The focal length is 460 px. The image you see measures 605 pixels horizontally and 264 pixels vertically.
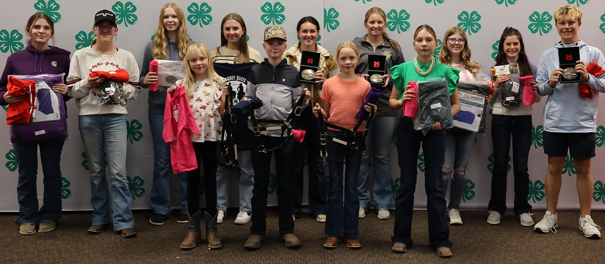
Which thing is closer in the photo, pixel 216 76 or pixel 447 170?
pixel 216 76

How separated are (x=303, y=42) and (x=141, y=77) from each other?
144 centimetres

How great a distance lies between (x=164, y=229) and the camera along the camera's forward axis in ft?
12.5

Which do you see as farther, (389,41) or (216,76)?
(389,41)

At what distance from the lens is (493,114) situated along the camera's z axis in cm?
413

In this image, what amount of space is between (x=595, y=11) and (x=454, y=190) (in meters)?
2.20

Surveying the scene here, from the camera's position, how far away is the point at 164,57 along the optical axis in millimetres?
3920

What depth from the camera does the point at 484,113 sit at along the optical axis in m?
4.19

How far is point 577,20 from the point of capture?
3661mm

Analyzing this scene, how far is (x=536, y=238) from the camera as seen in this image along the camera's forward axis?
142 inches

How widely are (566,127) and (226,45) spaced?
9.45 feet

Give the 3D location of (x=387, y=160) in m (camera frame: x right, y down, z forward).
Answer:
(0.78, 0.26, 4.22)

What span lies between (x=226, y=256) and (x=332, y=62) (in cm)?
183

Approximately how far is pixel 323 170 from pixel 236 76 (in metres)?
1.12

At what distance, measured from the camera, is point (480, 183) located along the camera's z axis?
14.8 ft

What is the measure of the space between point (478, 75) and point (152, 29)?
2.94 meters

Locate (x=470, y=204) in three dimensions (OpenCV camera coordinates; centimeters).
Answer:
(165, 71, 453)

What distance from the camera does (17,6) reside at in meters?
4.15

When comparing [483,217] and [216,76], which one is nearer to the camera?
[216,76]

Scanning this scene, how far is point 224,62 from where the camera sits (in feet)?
12.8

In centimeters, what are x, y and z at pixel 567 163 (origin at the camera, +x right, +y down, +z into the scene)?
(260, 31, 452)
